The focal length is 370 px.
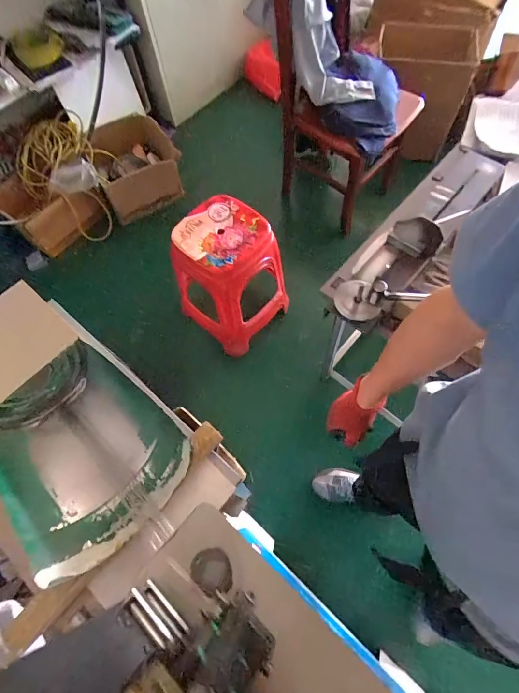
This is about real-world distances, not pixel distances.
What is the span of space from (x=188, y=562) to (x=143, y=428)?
275 mm

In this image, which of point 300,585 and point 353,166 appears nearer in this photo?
point 300,585

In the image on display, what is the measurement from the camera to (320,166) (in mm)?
1536

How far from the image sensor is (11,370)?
3.139ft

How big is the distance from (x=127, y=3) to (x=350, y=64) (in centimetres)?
100.0

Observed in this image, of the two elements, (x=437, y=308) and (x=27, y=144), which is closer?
(x=437, y=308)

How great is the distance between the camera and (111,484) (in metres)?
0.765

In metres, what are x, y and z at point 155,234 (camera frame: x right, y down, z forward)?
(-0.496, -0.535, 1.755)

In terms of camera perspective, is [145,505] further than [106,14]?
No

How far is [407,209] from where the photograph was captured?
88.5 cm

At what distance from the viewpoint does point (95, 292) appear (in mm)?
1834

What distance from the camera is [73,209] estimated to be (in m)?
1.594

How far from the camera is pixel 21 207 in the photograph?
5.385 ft

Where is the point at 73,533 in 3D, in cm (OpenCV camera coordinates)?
(-34.4, 34.4, 67.8)

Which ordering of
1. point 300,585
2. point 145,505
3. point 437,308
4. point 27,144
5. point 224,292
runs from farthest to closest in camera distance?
1. point 27,144
2. point 224,292
3. point 300,585
4. point 145,505
5. point 437,308

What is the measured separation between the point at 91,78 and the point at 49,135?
333 mm

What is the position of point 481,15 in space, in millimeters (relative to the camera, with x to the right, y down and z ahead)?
(790, -1177, 1305)

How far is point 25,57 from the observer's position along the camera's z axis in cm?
150.9

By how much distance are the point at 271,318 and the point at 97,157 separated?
1.125m

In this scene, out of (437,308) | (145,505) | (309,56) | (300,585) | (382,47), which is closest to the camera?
(437,308)

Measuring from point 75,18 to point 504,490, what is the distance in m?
2.195

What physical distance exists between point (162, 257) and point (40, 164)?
24.67 inches

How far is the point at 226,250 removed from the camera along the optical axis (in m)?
1.105
